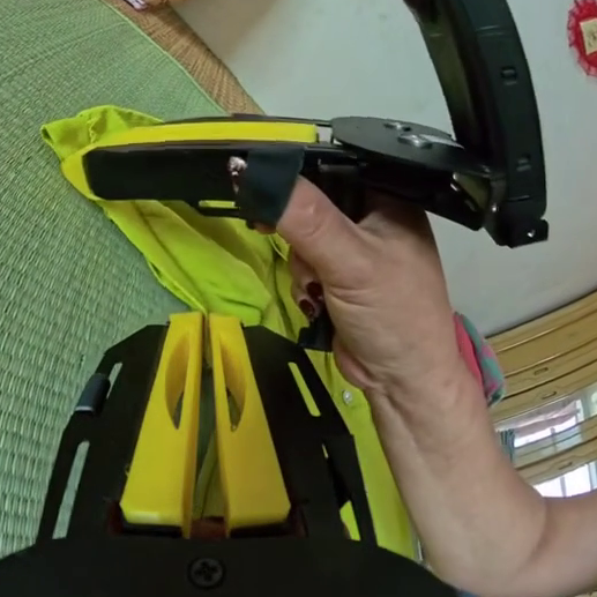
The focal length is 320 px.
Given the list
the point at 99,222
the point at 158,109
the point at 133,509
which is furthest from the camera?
the point at 158,109

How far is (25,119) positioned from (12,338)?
155 mm

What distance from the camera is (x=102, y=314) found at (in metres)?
0.166

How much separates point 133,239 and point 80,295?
2.23 inches

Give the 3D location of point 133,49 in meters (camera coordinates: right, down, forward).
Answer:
(-0.188, -0.337, 0.320)

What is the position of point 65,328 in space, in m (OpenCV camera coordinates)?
(-0.121, 0.014, 0.140)

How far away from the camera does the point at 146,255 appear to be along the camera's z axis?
0.203 m

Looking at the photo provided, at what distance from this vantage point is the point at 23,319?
119mm

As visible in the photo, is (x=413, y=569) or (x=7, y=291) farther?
(x=7, y=291)

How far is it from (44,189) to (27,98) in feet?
0.280

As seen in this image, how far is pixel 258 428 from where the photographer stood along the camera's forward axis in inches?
3.07

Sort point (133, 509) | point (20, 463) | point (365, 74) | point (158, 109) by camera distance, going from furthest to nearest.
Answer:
point (365, 74), point (158, 109), point (20, 463), point (133, 509)

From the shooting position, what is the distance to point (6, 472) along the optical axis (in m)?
0.086

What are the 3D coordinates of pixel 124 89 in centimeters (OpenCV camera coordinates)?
(-16.4, -22.5, 26.9)

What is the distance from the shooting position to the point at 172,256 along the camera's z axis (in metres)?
0.216

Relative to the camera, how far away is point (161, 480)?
0.059 m

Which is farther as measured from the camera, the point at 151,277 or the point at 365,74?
the point at 365,74

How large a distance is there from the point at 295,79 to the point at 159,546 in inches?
36.64

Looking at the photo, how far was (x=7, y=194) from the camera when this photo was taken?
4.96 inches

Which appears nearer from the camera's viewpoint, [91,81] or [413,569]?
[413,569]

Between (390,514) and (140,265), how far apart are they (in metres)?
0.635

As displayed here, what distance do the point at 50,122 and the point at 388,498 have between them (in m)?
0.736

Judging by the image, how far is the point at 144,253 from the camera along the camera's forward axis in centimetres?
20.1
